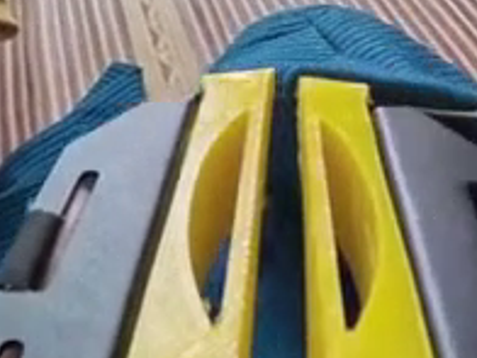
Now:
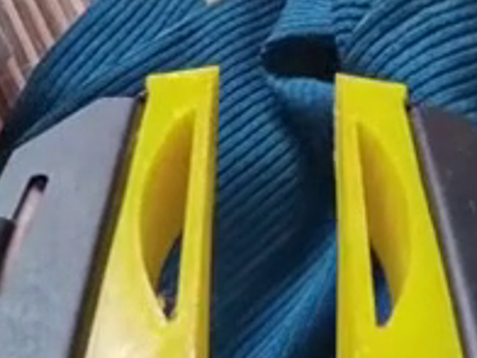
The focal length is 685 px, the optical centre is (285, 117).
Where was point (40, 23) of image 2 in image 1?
[27, 126]
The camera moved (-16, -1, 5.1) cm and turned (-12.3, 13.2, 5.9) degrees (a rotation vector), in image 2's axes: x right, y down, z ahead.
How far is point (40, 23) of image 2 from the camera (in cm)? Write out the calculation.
Same point in image 1: (27, 126)
Lens distortion: too large to triangulate
Depth: about 37.2 cm
